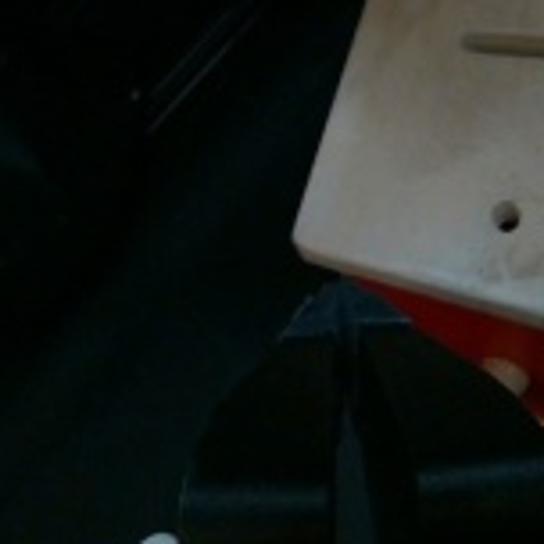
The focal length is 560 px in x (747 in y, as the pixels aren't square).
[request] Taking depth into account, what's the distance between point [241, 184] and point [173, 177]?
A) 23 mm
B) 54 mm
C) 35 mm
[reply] B) 54 mm
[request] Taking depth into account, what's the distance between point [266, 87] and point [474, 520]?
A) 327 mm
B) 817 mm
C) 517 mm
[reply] A) 327 mm
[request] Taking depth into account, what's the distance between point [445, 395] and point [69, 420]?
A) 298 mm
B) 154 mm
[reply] A) 298 mm
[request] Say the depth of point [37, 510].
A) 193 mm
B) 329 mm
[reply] B) 329 mm
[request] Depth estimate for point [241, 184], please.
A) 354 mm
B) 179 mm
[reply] A) 354 mm
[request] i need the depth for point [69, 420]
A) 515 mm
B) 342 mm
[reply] B) 342 mm
